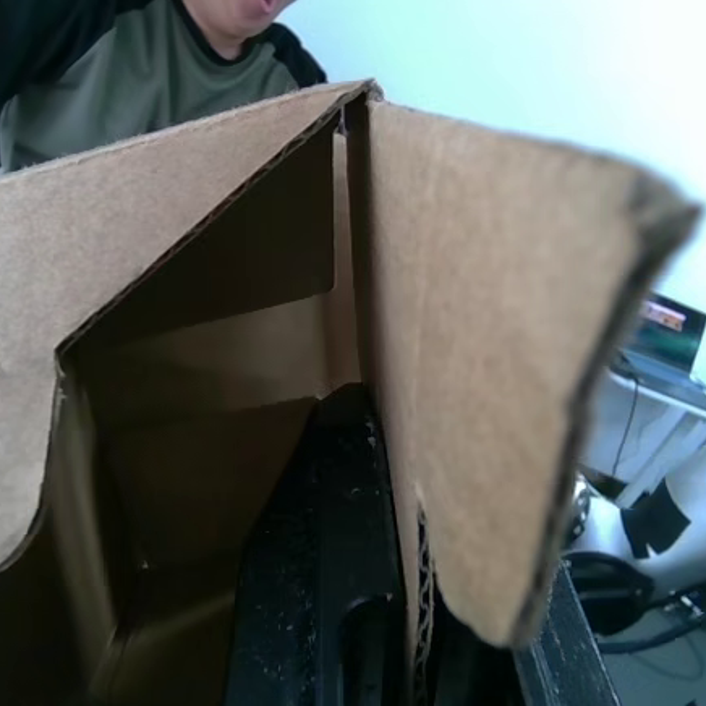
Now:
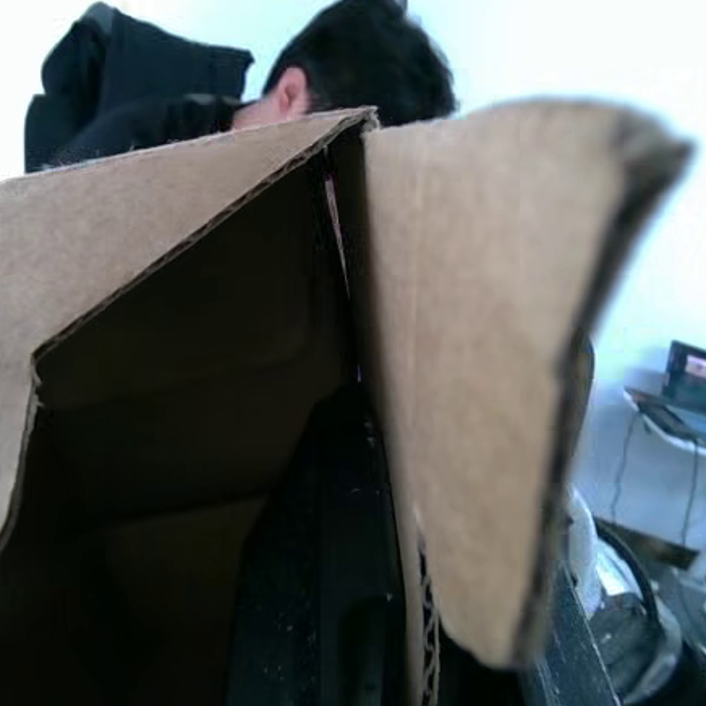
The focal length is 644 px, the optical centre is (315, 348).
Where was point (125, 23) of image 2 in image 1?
out of view
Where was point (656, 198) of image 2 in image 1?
on the gripper
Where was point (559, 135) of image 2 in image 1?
on the gripper
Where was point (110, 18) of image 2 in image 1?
out of view
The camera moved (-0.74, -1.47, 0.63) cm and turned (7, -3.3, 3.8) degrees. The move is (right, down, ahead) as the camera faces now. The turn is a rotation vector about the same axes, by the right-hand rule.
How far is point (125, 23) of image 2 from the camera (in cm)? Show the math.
In image 1: out of view, so can't triangulate
Depth ≈ 88.4 cm
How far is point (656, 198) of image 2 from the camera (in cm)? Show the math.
In image 1: it moves with the camera, so can't triangulate
Depth ≈ 4.8 cm
